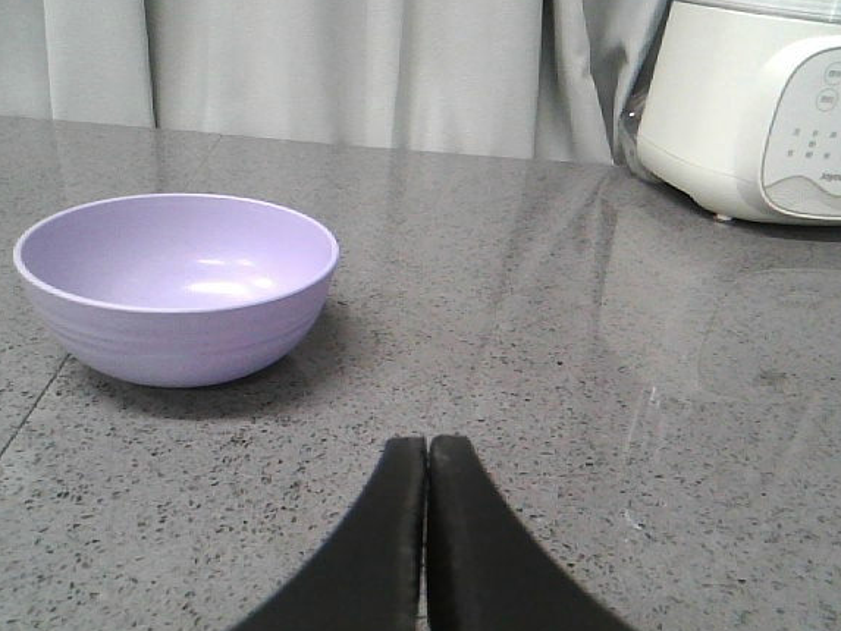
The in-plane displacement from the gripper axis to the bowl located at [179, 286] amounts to 4.9 inches to the left and 2.1 inches down.
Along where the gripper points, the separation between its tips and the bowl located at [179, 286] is 10.0 inches.
